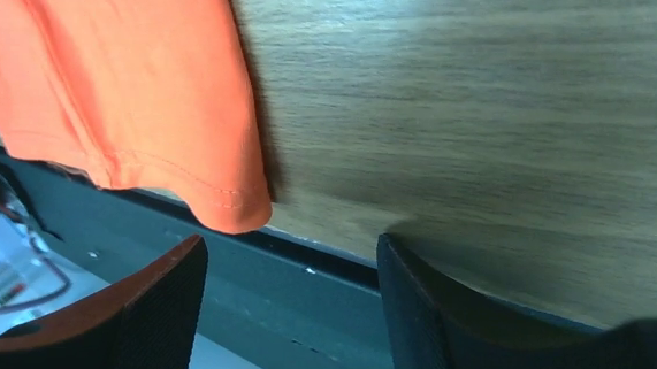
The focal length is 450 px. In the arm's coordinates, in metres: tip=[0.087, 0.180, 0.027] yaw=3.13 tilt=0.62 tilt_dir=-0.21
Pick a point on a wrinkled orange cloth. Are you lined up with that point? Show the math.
Wrinkled orange cloth: pixel (86, 20)
Where the gripper would land, going straight down: (319, 211)
Gap right in the picture ≈ -0.097 m
Gap up in the picture ≈ 0.050 m
Picture right, in the arm's axes = (cos(yaw), sin(yaw)) = (cos(3.13), sin(3.13)) = (-1.000, 0.012)
Picture up, in the arm's axes = (-sin(yaw), cos(yaw)) = (-0.012, -1.000)
Move = gap right × picture right + gap up × picture up = -0.097 × (-1.000, 0.012) + 0.050 × (-0.012, -1.000) = (0.096, -0.051) m
New position = tip + move = (0.087, 0.180) + (0.096, -0.051) = (0.183, 0.129) m
Length of the move = √(0.096² + (-0.051)²) = 0.109 m
Lined up (within 0.02 m)? 0.109 ≥ 0.02, so no
